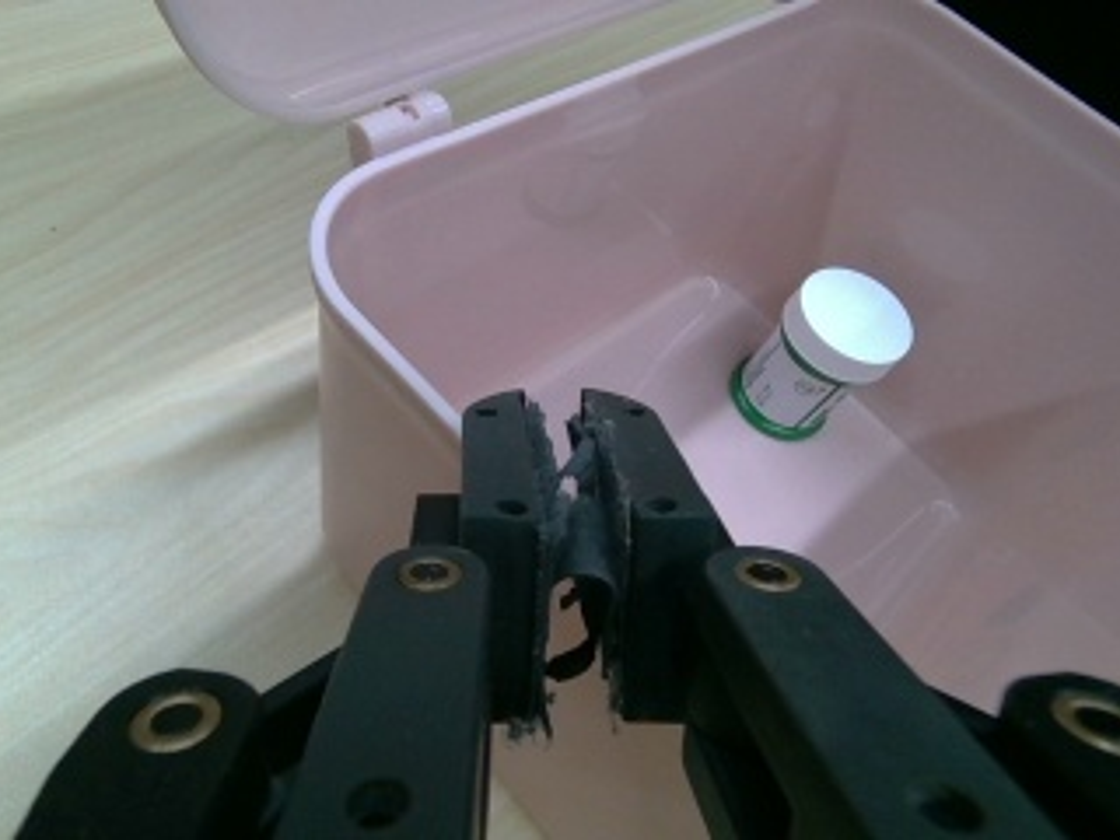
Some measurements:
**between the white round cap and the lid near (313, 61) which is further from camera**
the white round cap

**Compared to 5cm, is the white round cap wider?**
no

